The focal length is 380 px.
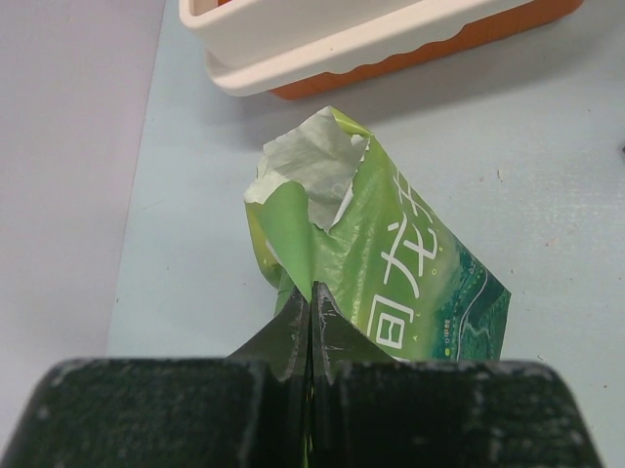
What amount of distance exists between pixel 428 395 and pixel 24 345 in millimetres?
592

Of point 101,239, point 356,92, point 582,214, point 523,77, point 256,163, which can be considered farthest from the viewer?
point 101,239

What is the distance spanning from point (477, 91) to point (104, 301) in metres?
0.57

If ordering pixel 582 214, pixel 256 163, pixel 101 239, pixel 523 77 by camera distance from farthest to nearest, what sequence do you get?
pixel 101 239
pixel 256 163
pixel 523 77
pixel 582 214

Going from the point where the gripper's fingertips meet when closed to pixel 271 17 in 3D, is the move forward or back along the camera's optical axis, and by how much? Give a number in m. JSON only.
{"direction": "forward", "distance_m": 0.178}

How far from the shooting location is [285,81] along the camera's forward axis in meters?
0.37

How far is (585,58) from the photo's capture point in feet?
1.16

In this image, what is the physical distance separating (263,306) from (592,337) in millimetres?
329

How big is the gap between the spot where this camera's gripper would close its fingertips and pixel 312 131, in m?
0.10

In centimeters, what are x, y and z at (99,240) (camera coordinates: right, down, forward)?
(-31.6, 0.5, 55.2)

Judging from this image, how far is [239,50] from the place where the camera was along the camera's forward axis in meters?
0.36

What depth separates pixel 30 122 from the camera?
1.524 ft

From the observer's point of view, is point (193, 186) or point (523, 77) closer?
point (523, 77)

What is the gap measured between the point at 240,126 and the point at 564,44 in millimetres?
377

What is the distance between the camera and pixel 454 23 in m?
0.29

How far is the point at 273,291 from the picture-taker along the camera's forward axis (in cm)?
45.7

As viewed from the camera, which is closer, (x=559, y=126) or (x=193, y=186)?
(x=559, y=126)

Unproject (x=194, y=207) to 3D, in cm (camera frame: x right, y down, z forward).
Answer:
(-17.0, -4.2, 53.5)

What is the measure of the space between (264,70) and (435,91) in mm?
184

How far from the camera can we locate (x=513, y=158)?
0.37 metres

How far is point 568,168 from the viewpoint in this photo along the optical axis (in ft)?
1.14

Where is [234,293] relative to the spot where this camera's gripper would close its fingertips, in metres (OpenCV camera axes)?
(-0.101, 0.054, 0.333)

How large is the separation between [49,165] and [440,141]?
483 millimetres

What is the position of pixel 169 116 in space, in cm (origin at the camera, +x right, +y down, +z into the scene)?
(-22.7, -18.7, 58.8)

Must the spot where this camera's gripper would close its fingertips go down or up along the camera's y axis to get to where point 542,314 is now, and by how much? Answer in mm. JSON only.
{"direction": "down", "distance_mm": 51}

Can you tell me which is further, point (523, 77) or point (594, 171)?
point (523, 77)

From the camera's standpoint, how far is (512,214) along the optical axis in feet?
1.18
